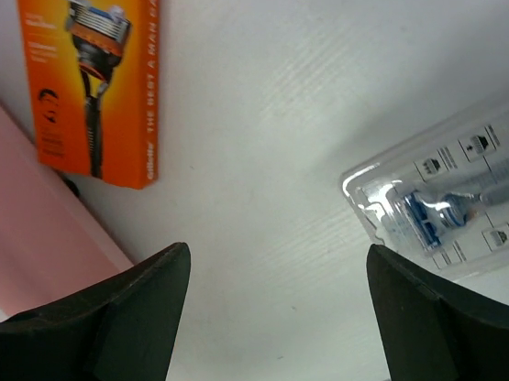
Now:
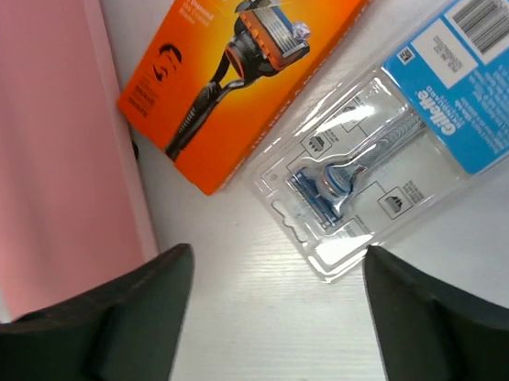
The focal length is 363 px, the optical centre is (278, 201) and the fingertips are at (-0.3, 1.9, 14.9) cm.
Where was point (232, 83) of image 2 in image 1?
[99, 89]
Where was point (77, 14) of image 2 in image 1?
out of view
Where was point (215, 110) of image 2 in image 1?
[102, 118]
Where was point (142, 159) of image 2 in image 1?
[81, 191]
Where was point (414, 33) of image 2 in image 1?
out of view
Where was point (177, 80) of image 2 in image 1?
[64, 113]
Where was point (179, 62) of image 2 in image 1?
[57, 99]
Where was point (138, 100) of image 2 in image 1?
[50, 148]
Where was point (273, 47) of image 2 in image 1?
[107, 39]
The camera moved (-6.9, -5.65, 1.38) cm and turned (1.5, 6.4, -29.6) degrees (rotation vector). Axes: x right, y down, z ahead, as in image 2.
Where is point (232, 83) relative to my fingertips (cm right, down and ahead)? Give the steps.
Same point in image 1: (99, 89)
Lens distortion: small
With the camera's turn undone = (99, 89) rotated by (-1.5, -6.4, 29.6) degrees = (132, 6)
Shift in x = 132 - 232 = -100 px
Pixels from centre = 132 - 278 = -146 px
Depth = (focal length * move right - pixels from centre * move ahead) / shift = (363 * (-6.9) - (-146) * 1.38) / (-100) = (-2504.7 - (-201.48)) / (-100) = -2303.22 / (-100) = 23.0 cm
Right of the camera = (x - centre x) * depth / focal length = (232 - 278) * 23.0 / 363 = -2.9 cm
Down from the camera = (y - centre y) * depth / focal length = (83 - 201) * 23.0 / 363 = -7.5 cm
Offset = (right, down, depth) - fingertips = (-2.9, -7.5, 23.0) - (-0.3, 1.9, 14.9) = (-2.6, -9.4, 8.1) cm
Would closing now pinch that exact spot? no
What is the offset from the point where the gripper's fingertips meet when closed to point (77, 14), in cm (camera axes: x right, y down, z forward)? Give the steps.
Same point in image 1: out of view, so can't triangulate
Depth: about 25.3 cm
Right of the camera: about -14.3 cm
Down from the camera: about -13.3 cm
Offset = (right, down, depth) - fingertips = (-14.3, -13.3, 25.3) - (-0.3, 1.9, 14.9) = (-14.0, -15.2, 10.4) cm
Would closing now pinch that exact spot? no
